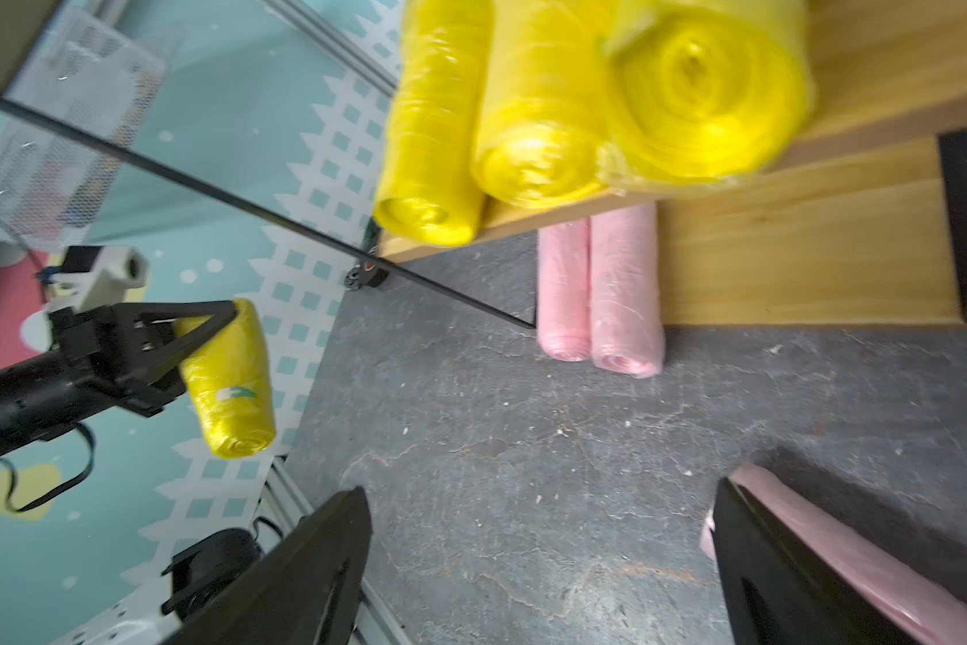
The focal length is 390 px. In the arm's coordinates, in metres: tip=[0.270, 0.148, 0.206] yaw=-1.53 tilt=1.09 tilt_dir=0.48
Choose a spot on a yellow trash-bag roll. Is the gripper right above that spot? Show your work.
Yellow trash-bag roll: pixel (226, 370)
Where the gripper would land: (748, 517)
Gap right in the image ≈ -0.348 m
Gap up in the image ≈ 0.101 m
Image right, in the arm's axes = (cos(yaw), sin(yaw)) = (cos(-1.53), sin(-1.53)) = (0.041, -0.999)
Image up, in the arm's axes = (-sin(yaw), cos(yaw)) = (0.999, 0.041)
Move = gap right · image right + gap up · image up = -0.348 · (0.041, -0.999) + 0.101 · (0.999, 0.041) = (0.087, 0.352) m
Goal = tip + move = (0.270, 0.148) + (0.087, 0.352) = (0.357, 0.500) m
Distance to move = √(0.087² + 0.352²) = 0.363 m
Lined up (within 0.02 m)? 0.363 ≥ 0.02, so no
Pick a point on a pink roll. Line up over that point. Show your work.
Pink roll: pixel (626, 322)
Where the gripper would land: (748, 517)
Gap right in the image ≈ -0.037 m
Gap up in the image ≈ 0.109 m
Image right, in the arm's axes = (cos(yaw), sin(yaw)) = (cos(-1.53), sin(-1.53)) = (0.041, -0.999)
Image up, in the arm's axes = (-sin(yaw), cos(yaw)) = (0.999, 0.041)
Move = gap right · image right + gap up · image up = -0.037 · (0.041, -0.999) + 0.109 · (0.999, 0.041) = (0.107, 0.041) m
Goal = tip + move = (0.270, 0.148) + (0.107, 0.041) = (0.377, 0.189) m
Distance to move = √(0.107² + 0.041²) = 0.115 m
Lined up before the move (within 0.02 m)? 0.115 ≥ 0.02, so no
